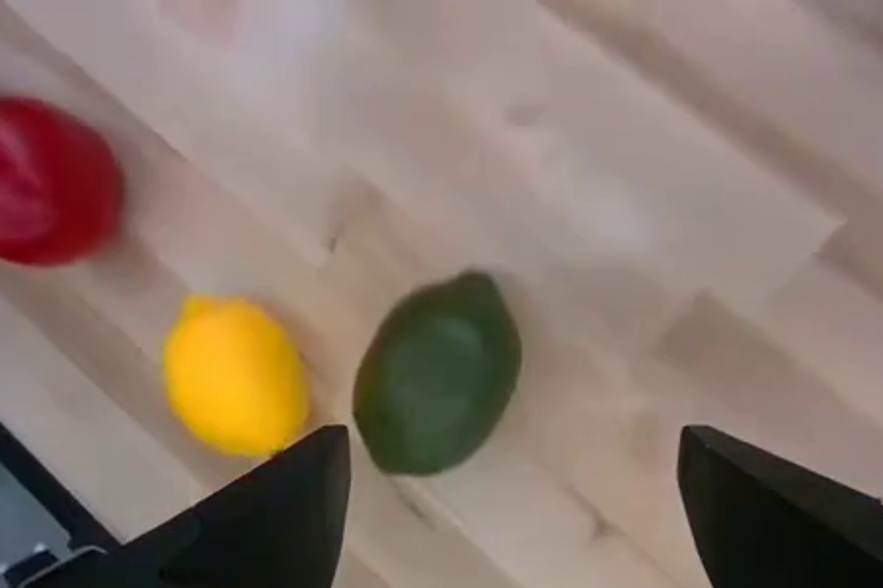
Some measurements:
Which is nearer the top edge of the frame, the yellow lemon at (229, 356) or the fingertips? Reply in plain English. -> The yellow lemon at (229, 356) is nearer the top of the frame than the fingertips.
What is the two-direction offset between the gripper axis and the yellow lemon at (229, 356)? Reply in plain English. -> The gripper should go 100 millimetres to the left and 29 millimetres down.
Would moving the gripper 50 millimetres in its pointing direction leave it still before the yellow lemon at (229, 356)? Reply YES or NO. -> YES
